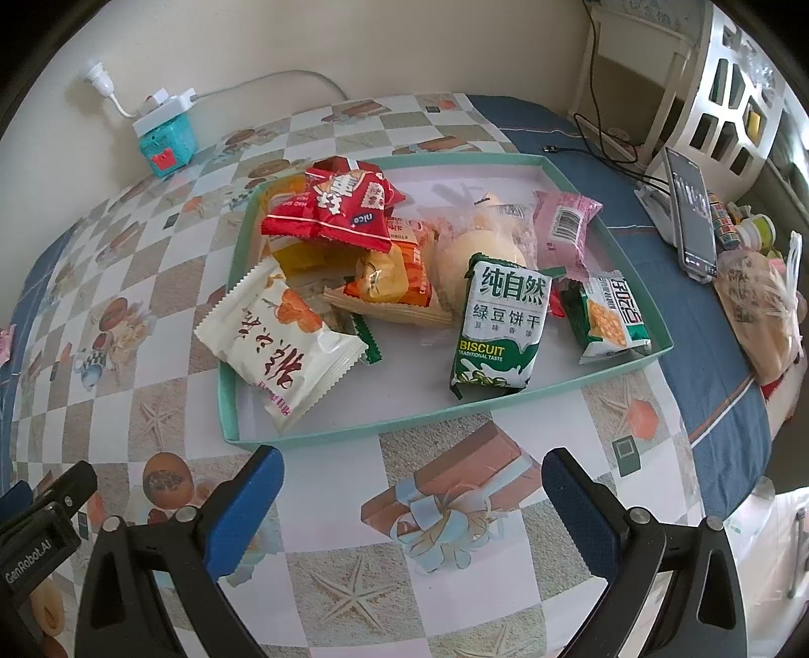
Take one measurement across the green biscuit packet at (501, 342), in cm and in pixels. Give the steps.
True size ≈ 6.2 cm
Edges: (494, 386), (516, 264)
Size in the image = √((516 - 494)² + (386 - 264)²) = 124 px
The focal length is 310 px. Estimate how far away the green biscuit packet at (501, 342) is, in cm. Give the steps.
Depth = focal length × true size / size in the image = 310 × 6.2 / 124 = 15.5 cm
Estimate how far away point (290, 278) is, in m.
0.200
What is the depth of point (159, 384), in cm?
18.0
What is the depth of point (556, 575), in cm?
13.0
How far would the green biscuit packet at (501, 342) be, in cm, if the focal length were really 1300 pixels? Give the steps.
Depth = focal length × true size / size in the image = 1300 × 6.2 / 124 = 65.0 cm
